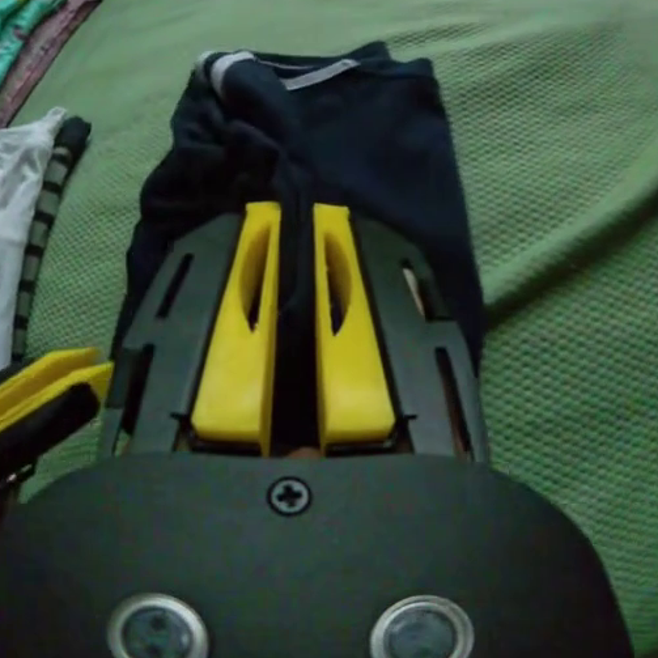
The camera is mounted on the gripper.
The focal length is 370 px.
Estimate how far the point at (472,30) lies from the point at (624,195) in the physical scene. Best guess: 22.2 cm.
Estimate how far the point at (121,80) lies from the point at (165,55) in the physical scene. Best guess: 7.2 cm.
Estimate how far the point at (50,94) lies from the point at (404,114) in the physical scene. Best guess: 58.3 cm.
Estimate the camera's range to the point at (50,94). Looks like 39.9 cm.
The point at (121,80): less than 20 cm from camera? nope
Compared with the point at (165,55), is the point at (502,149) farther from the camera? nope
